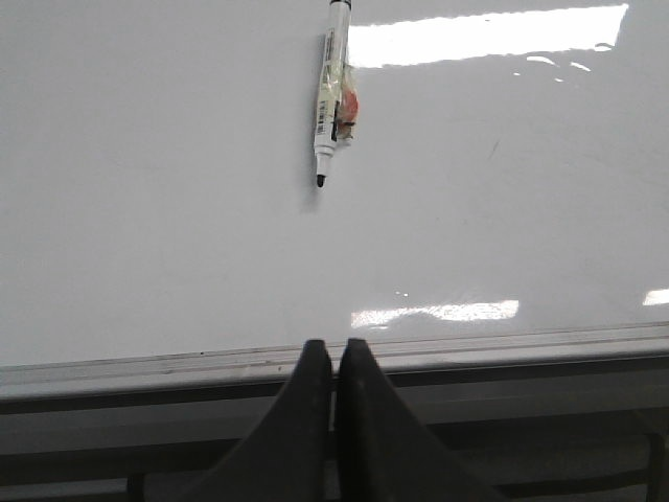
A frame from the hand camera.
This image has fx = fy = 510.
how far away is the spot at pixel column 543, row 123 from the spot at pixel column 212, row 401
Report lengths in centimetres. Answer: 29.1 centimetres
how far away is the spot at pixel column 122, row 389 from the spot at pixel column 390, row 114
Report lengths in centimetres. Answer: 24.9 centimetres
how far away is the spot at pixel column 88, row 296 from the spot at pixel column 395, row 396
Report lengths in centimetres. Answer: 28.9 centimetres
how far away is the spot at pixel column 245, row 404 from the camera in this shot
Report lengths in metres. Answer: 0.324 metres
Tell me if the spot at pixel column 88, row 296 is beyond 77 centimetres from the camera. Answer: no
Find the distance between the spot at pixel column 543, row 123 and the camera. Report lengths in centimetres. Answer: 36.7 centimetres
